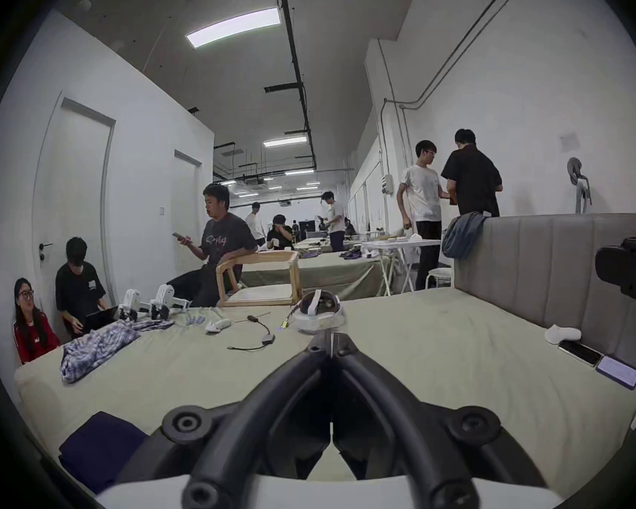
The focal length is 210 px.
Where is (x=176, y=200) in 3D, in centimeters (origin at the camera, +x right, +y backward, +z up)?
(-218.3, -270.7, 79.6)

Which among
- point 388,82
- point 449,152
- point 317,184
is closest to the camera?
point 449,152

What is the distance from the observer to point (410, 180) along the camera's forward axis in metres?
2.124

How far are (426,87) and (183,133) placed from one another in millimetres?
4214

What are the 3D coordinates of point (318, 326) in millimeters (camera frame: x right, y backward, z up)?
(1, -730, -258)

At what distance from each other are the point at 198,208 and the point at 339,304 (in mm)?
3472

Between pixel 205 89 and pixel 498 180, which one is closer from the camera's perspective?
pixel 498 180

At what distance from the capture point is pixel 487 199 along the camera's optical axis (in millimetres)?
1280

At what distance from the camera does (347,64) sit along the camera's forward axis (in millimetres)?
3869

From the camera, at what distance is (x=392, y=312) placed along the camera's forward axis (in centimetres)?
83.9

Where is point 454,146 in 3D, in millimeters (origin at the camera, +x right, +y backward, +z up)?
(2002, -2408, 1598)

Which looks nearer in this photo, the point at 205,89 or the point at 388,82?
the point at 388,82

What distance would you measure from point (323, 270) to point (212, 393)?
5.725 feet

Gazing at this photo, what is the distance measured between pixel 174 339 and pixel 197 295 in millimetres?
704

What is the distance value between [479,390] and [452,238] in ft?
2.447

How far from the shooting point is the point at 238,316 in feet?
3.183

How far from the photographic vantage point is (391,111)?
3.325 metres

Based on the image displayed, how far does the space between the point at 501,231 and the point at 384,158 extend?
4.064m

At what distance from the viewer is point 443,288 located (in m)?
1.038

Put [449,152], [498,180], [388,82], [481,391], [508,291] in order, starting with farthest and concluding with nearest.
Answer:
1. [388,82]
2. [449,152]
3. [498,180]
4. [508,291]
5. [481,391]

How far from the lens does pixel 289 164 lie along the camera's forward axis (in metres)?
7.379

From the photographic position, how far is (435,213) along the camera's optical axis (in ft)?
6.834
